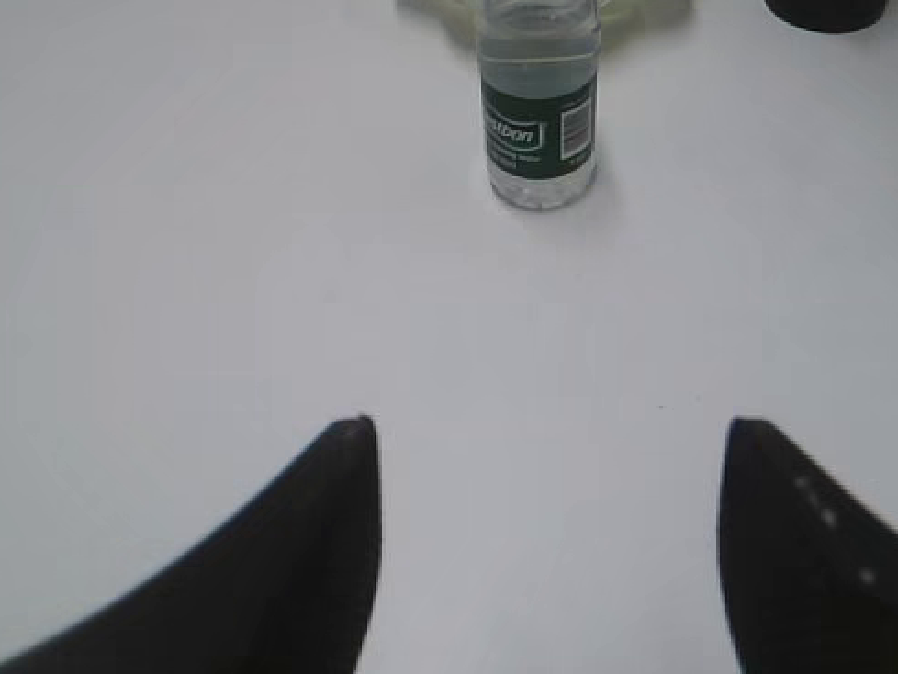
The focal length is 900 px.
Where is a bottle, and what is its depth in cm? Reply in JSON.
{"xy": [537, 11], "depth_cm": 39.5}
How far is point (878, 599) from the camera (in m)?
0.077
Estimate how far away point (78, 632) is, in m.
0.072
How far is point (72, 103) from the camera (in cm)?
54.2
